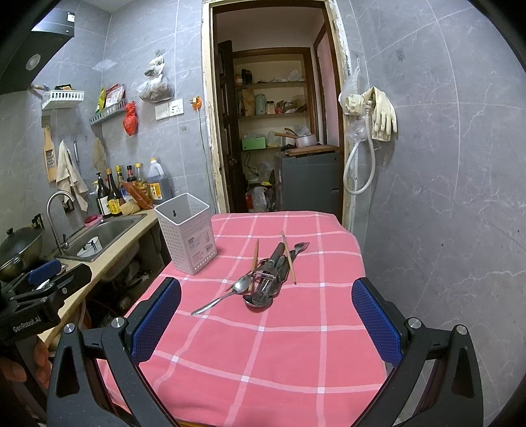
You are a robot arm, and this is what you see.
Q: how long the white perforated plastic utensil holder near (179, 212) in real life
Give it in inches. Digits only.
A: 7.5
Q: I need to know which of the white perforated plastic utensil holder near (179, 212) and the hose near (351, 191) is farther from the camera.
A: hose
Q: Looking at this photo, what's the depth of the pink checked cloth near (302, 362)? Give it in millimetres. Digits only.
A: 230
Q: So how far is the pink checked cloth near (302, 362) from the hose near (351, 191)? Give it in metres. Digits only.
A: 0.864
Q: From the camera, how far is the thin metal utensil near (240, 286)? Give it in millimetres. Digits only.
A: 377
